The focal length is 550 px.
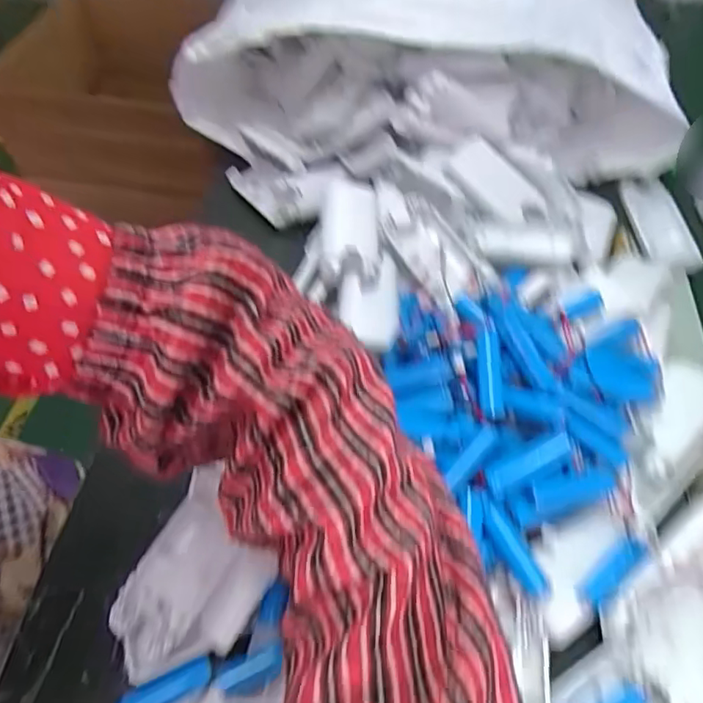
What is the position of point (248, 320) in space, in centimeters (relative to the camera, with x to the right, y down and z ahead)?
(-3.9, -1.2, 20.8)

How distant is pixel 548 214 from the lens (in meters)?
0.443

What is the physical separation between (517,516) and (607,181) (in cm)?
36.2

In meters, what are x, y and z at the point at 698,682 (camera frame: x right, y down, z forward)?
(0.177, 0.169, 0.280)

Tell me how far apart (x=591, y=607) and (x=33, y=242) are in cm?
30.8

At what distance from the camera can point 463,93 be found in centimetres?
45.7

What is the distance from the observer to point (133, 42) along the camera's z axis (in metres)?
0.816

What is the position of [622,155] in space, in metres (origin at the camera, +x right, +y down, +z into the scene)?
(0.248, -0.179, 0.501)

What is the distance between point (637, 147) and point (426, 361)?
330 mm

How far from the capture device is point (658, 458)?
336 millimetres

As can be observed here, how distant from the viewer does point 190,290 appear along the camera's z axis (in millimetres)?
197

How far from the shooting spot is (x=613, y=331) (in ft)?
1.148

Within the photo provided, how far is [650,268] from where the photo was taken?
0.433m

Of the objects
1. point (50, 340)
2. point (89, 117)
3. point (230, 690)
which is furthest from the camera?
point (89, 117)

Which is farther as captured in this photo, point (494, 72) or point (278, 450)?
point (494, 72)

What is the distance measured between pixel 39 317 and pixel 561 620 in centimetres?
28.1

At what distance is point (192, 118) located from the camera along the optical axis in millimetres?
566

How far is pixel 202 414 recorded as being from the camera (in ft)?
0.687

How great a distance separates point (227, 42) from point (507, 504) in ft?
1.509

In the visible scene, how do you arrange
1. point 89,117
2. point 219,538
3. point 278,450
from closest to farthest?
1. point 278,450
2. point 219,538
3. point 89,117

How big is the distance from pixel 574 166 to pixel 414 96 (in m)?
0.177

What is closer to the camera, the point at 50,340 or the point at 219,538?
the point at 50,340

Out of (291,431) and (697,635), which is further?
(697,635)
